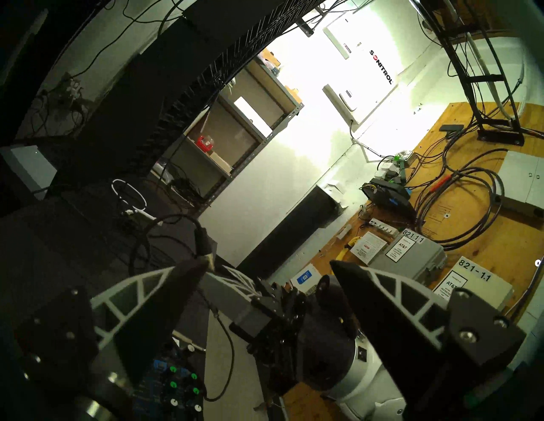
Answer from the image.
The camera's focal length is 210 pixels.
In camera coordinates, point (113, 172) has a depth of 46 centimetres.
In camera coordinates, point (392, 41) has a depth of 168 centimetres.
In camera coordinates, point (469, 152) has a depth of 107 centimetres.
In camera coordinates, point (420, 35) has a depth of 170 centimetres.
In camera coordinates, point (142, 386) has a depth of 15 centimetres.
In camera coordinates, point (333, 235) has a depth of 164 centimetres.
